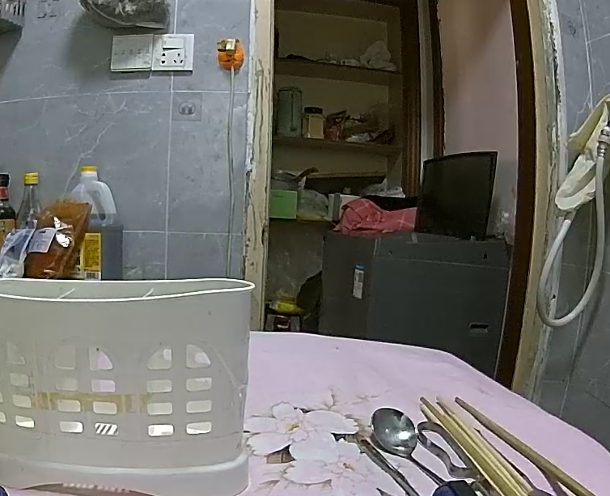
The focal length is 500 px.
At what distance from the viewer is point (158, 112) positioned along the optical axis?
3.189 feet

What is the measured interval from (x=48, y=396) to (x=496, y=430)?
36.1 cm

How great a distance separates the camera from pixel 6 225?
874 mm

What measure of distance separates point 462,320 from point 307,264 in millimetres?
977

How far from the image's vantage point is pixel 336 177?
2330 millimetres

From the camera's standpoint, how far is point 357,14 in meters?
2.380

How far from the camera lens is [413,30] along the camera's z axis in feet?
7.464

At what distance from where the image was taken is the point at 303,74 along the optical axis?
234.8 cm

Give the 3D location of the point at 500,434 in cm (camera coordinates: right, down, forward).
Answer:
(17.7, 15.2, 39.0)

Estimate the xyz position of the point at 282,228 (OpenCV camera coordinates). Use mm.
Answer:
(-102, -91, 2323)

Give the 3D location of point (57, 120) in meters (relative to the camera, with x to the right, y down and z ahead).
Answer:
(-0.503, -0.291, 0.936)

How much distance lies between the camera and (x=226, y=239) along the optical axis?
1.016 metres

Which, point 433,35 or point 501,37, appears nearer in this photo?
point 501,37

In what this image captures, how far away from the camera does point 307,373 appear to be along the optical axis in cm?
52.3

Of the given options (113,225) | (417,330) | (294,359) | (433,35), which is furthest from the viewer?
(433,35)

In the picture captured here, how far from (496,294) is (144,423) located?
4.797ft

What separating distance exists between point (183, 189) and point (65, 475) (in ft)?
2.604

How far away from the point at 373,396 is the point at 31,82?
3.079 ft

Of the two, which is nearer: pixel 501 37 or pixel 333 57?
pixel 501 37

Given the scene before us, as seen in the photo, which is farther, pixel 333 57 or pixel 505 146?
pixel 333 57

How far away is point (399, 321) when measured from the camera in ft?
4.801

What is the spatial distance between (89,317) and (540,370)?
3.861ft

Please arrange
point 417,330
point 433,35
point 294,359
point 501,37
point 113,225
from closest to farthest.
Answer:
point 294,359, point 113,225, point 417,330, point 501,37, point 433,35
